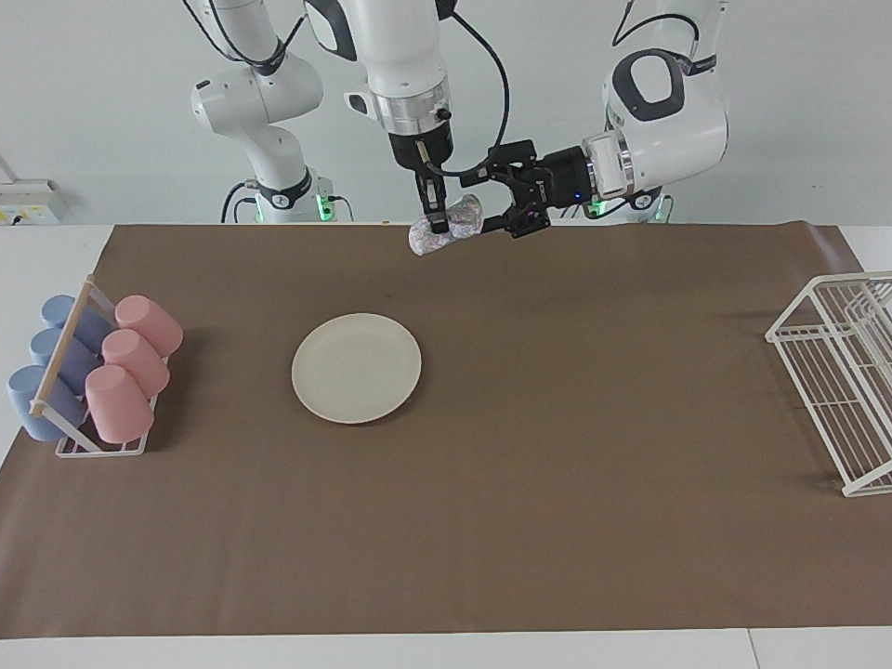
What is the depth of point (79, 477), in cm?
90.0
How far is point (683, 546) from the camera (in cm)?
85.7
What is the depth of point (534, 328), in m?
1.089
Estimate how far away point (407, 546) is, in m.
0.849
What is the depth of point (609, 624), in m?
0.788
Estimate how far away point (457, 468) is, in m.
0.921
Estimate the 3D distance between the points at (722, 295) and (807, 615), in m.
0.581
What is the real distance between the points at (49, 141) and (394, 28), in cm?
172.4
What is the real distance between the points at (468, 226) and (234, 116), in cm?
60.7
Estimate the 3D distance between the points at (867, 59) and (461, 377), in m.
1.581
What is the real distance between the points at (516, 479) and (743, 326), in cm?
55.0
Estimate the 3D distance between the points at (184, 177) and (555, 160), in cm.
155.9
